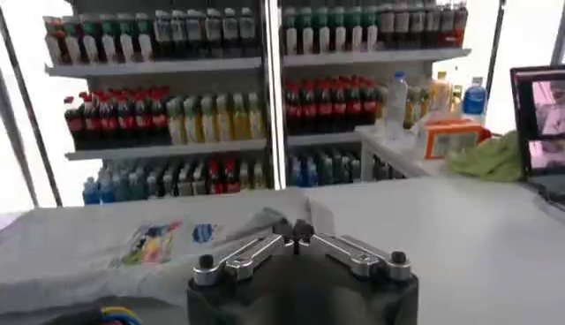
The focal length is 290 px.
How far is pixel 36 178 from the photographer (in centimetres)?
194.5

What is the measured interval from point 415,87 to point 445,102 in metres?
0.446

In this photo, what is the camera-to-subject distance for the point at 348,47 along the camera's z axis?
1322 mm

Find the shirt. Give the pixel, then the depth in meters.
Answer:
(107, 257), 0.431 meters

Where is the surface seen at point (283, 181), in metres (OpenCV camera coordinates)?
(-0.010, 0.062, 1.328)

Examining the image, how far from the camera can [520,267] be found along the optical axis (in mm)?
377

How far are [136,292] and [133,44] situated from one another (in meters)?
1.191

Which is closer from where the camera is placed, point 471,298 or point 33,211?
point 471,298

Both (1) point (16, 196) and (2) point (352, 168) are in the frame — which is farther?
(1) point (16, 196)

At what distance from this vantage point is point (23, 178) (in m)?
1.925

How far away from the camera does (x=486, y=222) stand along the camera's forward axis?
1.583 feet

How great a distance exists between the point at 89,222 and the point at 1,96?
6.233 ft

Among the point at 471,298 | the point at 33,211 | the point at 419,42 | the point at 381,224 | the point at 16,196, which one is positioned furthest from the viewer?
the point at 16,196

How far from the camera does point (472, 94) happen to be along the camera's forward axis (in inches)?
35.16

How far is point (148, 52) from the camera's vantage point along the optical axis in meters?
1.227

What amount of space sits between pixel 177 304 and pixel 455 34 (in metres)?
1.565

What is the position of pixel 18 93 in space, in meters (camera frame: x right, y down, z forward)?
(-1.660, -0.462, 1.792)

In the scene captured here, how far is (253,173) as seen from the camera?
4.749ft
